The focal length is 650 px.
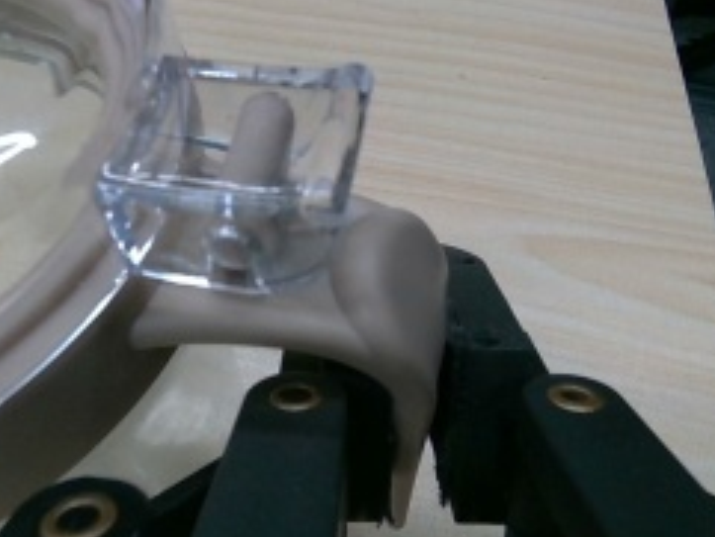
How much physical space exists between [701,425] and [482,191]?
0.273 ft

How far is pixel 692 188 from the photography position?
0.654ft

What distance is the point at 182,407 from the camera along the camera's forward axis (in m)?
0.14

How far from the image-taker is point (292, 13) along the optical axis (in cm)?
23.4

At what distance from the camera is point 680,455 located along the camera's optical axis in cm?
14.9

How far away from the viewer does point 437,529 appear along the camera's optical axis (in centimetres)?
13.5

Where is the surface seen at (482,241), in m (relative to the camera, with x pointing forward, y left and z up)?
(0.180, -0.034, 0.007)

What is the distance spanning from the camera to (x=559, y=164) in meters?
0.20

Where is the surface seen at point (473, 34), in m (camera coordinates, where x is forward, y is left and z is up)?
(0.236, -0.042, 0.086)

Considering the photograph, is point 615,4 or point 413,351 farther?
point 615,4

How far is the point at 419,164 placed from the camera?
7.67 inches

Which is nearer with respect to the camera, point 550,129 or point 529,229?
point 529,229

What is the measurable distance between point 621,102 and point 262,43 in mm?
125

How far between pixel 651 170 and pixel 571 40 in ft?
0.22

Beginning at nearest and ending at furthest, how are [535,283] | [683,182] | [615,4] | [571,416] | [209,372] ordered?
[571,416]
[209,372]
[535,283]
[683,182]
[615,4]

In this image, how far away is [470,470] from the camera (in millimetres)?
75

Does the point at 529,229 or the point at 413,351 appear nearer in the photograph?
the point at 413,351

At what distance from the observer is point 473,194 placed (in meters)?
0.19

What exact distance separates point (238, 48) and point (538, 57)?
106mm

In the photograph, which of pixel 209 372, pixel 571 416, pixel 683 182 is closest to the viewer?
pixel 571 416

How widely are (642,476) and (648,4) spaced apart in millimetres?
252

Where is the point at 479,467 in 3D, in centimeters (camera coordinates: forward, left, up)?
(7.5, -1.4, -2.3)

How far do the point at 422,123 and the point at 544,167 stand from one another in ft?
0.13
